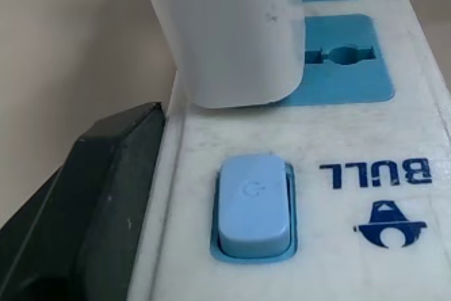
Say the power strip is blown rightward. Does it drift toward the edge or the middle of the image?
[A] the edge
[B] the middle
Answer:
A
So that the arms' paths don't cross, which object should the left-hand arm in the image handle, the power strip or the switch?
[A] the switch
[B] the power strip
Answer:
A
